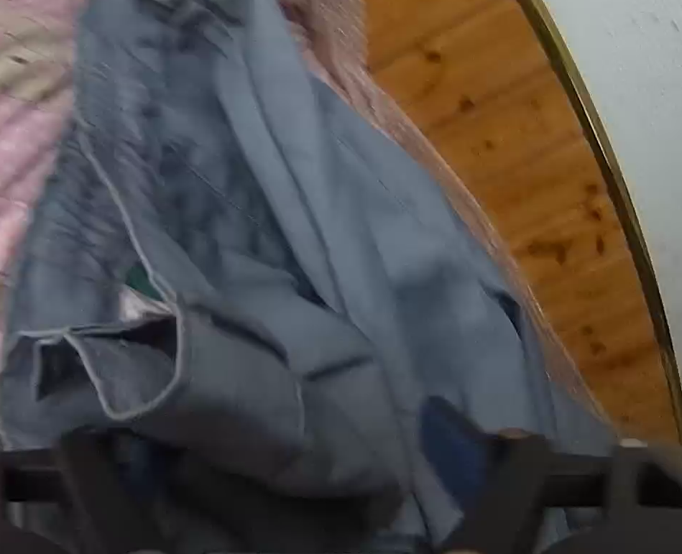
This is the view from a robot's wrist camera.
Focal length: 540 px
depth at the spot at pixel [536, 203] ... 61.8 centimetres
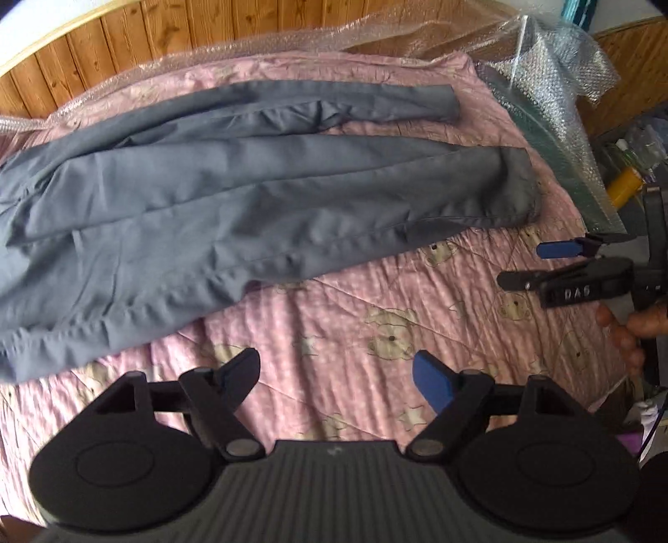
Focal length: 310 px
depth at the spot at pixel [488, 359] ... 28.4 centimetres
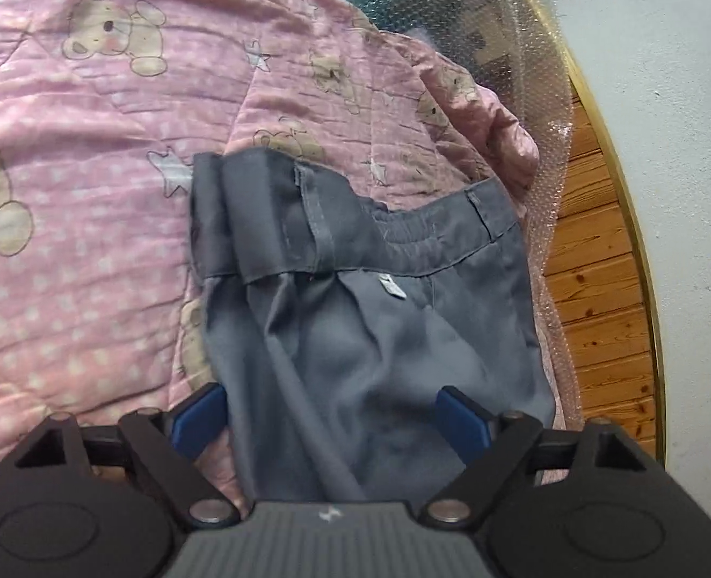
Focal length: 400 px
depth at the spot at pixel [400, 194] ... 33.1 centimetres
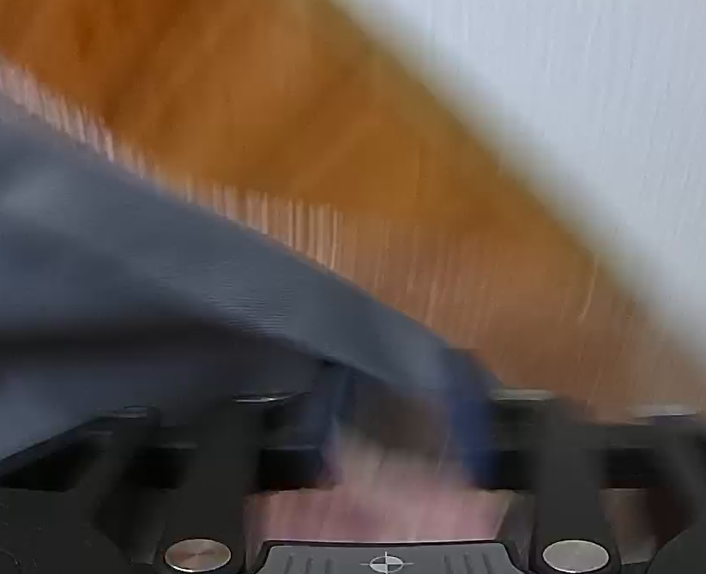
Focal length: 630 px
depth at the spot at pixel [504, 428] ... 8.7 centimetres
